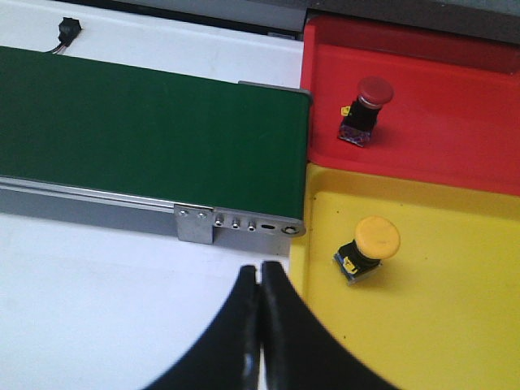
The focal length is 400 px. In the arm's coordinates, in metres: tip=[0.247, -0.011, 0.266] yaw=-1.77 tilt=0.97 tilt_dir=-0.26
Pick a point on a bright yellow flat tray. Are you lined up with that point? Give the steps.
Bright yellow flat tray: pixel (456, 309)
Where the gripper would land if lowered straight down: below the picture
Offset right in the picture ≈ 0.199 m
Offset up in the picture ≈ 0.080 m
Picture right, in the arm's axes = (cos(yaw), sin(yaw)) = (cos(-1.77), sin(-1.77)) = (-0.198, -0.980)
Picture up, in the arm's axes = (-sin(yaw), cos(yaw)) = (0.980, -0.198)
Move = offset right · picture right + offset up · picture up = 0.199 · (-0.198, -0.980) + 0.080 · (0.980, -0.198) = (0.039, -0.211) m
Target = tip + move = (0.247, -0.011) + (0.039, -0.211) = (0.286, -0.222) m
Distance to move = √(0.039² + (-0.211)²) = 0.215 m
Lined up (within 0.02 m)? 0.215 ≥ 0.02, so no
